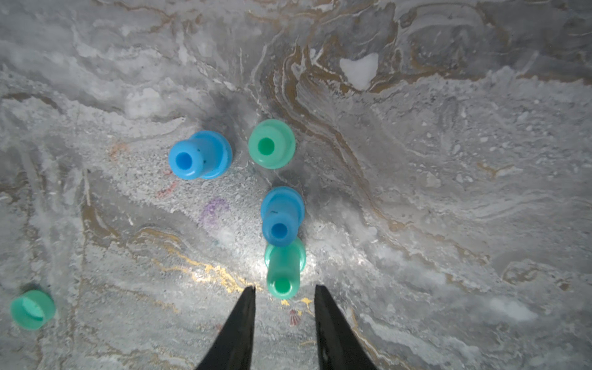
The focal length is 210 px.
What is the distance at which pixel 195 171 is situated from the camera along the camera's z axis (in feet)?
0.320

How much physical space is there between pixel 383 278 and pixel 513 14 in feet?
0.513

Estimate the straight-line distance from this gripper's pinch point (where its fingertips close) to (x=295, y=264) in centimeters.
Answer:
1.9

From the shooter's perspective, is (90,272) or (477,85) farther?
(90,272)

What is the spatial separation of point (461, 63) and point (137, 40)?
0.184 meters

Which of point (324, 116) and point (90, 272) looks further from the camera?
point (90, 272)

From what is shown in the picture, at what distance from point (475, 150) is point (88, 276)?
0.890ft

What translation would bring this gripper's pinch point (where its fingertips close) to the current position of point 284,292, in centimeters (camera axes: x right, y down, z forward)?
(-0.2, 0.2, 1.0)

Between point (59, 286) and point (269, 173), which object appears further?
point (59, 286)

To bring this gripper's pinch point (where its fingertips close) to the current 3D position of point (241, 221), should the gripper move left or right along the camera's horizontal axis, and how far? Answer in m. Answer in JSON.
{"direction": "left", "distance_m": 0.031}

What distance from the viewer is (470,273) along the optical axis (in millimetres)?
137

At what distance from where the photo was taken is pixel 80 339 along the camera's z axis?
0.533ft

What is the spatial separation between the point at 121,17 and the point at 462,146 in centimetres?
21.0

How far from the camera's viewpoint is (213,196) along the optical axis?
0.445ft

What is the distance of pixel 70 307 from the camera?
0.157 m

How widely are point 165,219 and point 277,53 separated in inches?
4.81

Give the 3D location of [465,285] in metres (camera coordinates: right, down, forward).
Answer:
(0.119, 0.065, 0.138)

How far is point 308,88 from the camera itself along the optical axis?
0.121m

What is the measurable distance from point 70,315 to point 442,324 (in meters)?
0.275

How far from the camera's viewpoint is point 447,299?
14.1 cm

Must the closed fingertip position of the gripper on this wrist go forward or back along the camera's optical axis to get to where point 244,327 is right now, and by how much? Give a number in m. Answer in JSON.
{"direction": "back", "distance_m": 0.023}

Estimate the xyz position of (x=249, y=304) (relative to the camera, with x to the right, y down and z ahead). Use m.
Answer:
(-0.015, 0.046, 0.082)

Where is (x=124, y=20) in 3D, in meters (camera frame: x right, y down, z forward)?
(-0.094, -0.086, 0.119)

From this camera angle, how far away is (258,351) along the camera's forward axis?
15.6 centimetres

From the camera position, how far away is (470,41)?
0.369 feet
